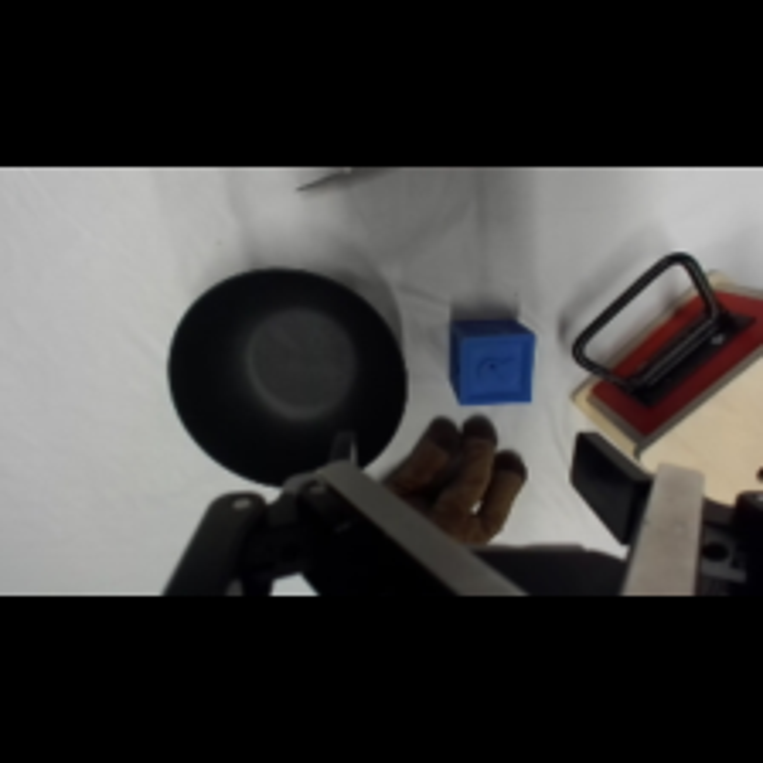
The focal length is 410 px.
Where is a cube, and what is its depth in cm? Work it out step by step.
Position in the image: (492, 359)
Opposite edges: (451, 359), (533, 359)
Size in the image = 533 - 451 = 82 px
Physical size ~ 6.0 cm
Distance = focal length * physical size / size in the image = 410 * 6.0 / 82 = 30.0 cm
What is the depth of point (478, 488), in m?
0.338
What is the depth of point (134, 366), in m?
0.362
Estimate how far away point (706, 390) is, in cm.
26.6
